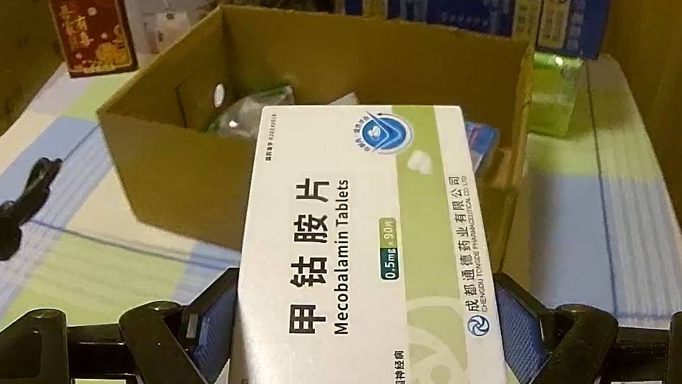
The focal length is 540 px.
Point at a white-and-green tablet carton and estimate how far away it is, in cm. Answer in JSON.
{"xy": [366, 292], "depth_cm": 12.5}
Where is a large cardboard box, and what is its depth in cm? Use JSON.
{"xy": [183, 176], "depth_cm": 41.0}
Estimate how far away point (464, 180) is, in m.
0.148
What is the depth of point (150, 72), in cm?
45.8
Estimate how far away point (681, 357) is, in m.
0.068
